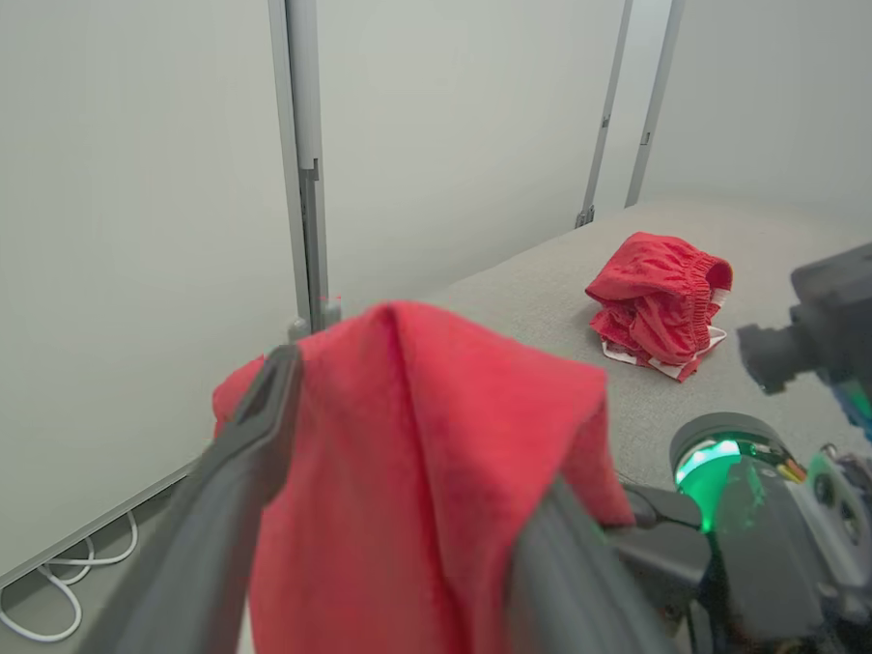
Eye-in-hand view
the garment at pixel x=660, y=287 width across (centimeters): 11.6
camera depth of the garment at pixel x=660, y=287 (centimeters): 43.1
